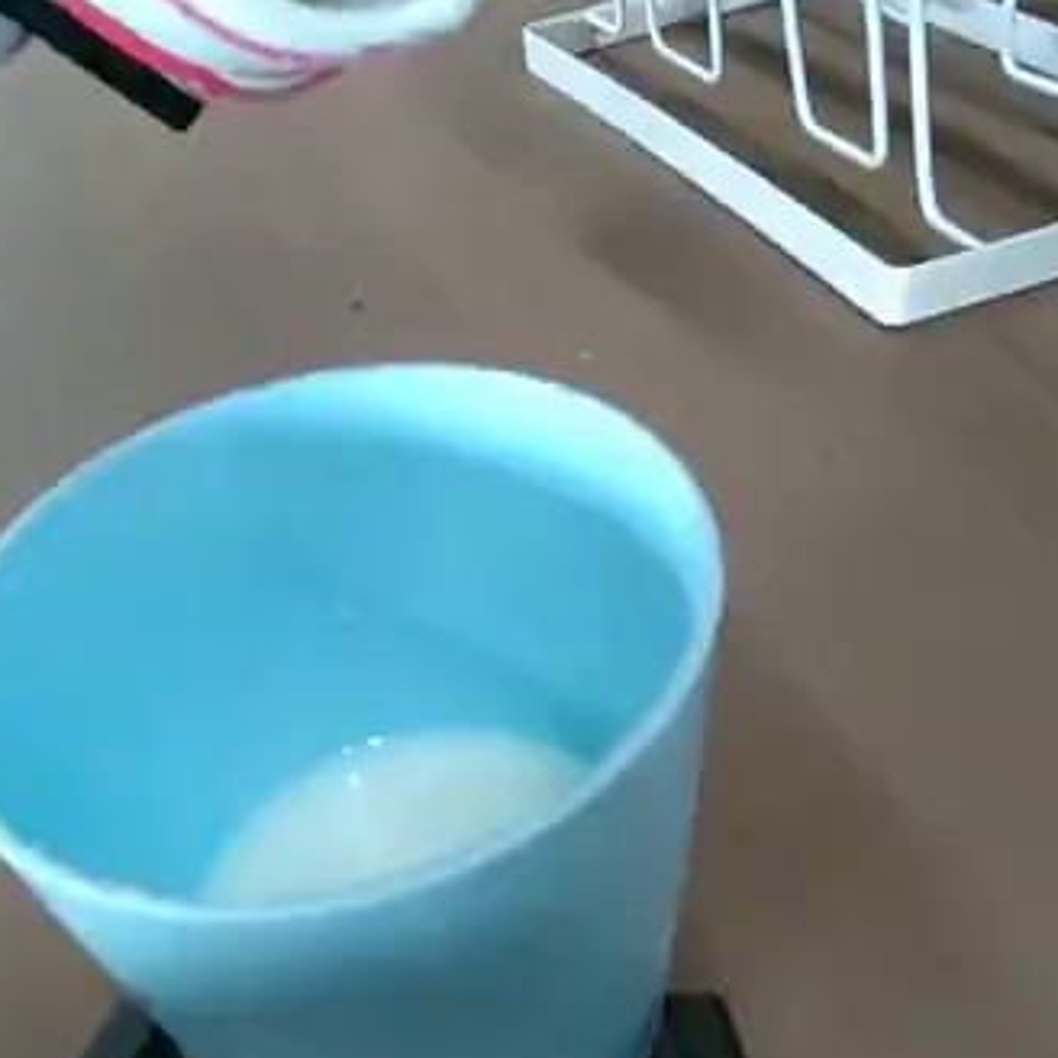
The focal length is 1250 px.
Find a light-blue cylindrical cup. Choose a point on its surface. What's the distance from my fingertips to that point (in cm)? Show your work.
Where the fingertips would meet: pixel (432, 1033), depth ≈ 15.6 cm
Light-blue cylindrical cup: pixel (353, 749), depth ≈ 17.8 cm
Forward = object depth − fingertip depth = 17.8 − 15.6 = 2.2 cm
Right of the fingertips ≈ -1.2 cm
Down from the fingertips ≈ -3.3 cm
Total distance = √(forward² + right² + down²) = √(2.2² + (-1.2)² + (-3.3)²) = 4.1 cm
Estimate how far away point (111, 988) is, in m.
0.19
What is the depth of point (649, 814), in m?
0.11
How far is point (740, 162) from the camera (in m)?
0.34
